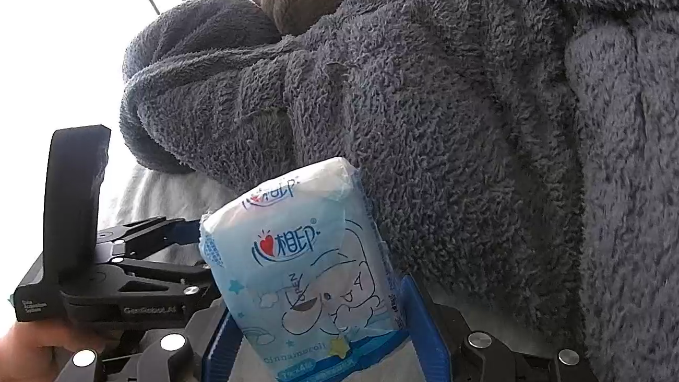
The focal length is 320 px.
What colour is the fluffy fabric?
Grey
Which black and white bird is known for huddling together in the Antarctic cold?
The emperor penguin
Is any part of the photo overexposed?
Yes, the upper left is washed out to white
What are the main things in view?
A tissue pack, grey fluffy fabric, a black gripper and part of a hand
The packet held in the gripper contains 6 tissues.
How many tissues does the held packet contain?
6 tissues
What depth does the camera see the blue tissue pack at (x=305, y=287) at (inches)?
4 inches.
